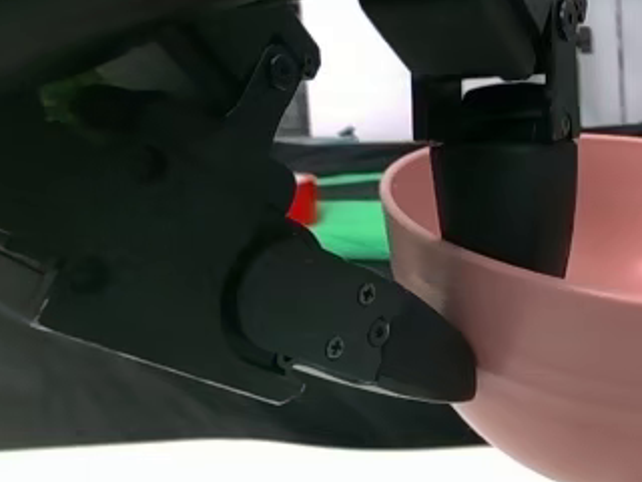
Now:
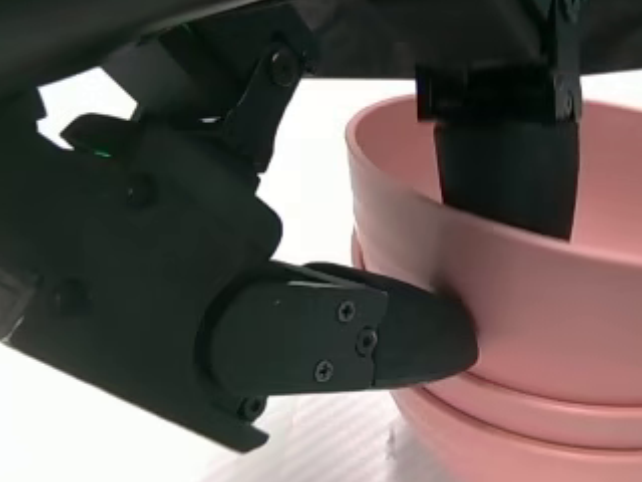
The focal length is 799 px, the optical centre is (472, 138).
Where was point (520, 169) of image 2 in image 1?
moved
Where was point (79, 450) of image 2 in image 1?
out of view
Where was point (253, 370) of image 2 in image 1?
on the gripper
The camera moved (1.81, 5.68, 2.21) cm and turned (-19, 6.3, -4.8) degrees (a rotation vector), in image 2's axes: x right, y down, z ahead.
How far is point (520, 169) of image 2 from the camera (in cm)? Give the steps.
Match in image 1: it moved, so can't triangulate
Depth: about 13.9 cm
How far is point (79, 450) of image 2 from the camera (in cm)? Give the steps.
Match in image 1: out of view, so can't triangulate
Depth: about 21.2 cm
